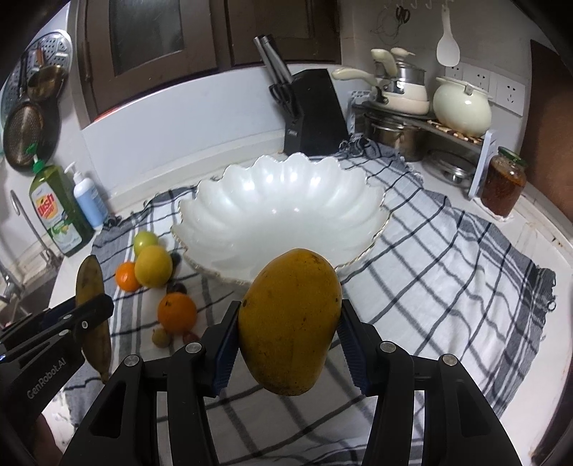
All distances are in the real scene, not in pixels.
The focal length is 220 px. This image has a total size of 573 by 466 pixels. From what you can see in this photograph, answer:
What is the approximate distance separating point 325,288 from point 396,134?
533 mm

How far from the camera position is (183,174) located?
493 mm

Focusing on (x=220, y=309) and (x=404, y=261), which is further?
(x=404, y=261)

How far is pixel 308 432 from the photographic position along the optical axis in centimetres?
14.3

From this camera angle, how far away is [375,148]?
49.6 cm

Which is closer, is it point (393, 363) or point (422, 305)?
point (393, 363)

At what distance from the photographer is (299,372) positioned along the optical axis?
0.09 metres

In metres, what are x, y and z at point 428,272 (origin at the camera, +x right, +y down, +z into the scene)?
(0.187, 0.035, 0.254)

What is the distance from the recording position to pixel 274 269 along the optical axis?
0.352ft

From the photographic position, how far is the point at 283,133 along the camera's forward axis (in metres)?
0.56

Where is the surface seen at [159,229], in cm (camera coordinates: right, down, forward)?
(-24.7, -3.3, 36.8)

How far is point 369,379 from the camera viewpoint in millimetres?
60

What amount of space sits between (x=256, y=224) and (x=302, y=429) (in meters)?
0.28

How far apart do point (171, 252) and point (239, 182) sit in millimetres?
165

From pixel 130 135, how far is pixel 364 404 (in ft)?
2.10

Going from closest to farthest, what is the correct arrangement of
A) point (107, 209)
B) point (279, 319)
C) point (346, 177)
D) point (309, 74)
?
point (279, 319) → point (346, 177) → point (309, 74) → point (107, 209)

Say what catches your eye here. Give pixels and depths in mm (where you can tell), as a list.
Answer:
- black knife block [312, 115]: 440 mm
- rack [412, 118]: 411 mm
- yellow mango [290, 323]: 90 mm
- small greenish fruit [159, 337]: 200 mm
- white scalloped bowl [279, 212]: 361 mm
- jar [503, 183]

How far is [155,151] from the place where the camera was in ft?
1.42
